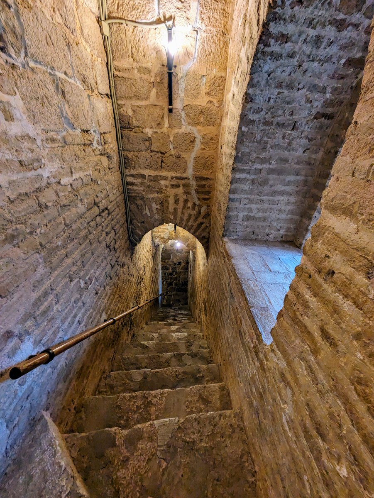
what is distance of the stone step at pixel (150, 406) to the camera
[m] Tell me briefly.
Looking through the camera, the stone step at pixel (150, 406) is about 1.27 metres away.

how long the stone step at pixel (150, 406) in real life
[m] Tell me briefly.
A ruler laid along the stone step at pixel (150, 406) would read about 0.82 metres.

